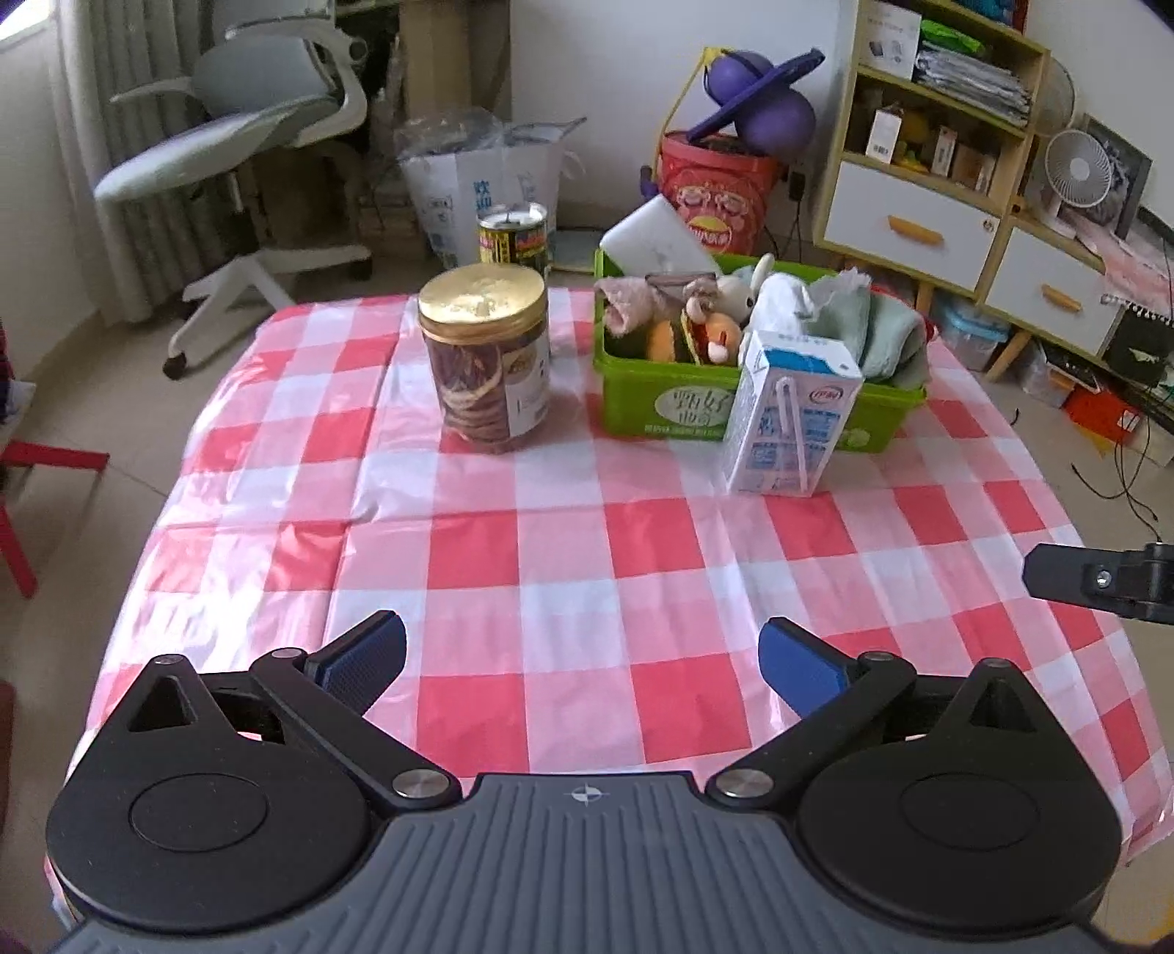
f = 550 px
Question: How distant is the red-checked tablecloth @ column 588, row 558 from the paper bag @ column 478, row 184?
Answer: About 97.4 centimeters

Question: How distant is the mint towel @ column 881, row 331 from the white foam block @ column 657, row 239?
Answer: About 20.4 centimeters

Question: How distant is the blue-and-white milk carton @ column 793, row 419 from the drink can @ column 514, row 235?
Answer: About 22.7 centimeters

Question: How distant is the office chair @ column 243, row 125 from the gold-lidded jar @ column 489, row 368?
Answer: About 86.6 centimeters

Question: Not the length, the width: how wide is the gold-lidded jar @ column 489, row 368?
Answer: About 7.7 centimeters

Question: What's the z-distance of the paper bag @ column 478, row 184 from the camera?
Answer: About 98.6 centimeters

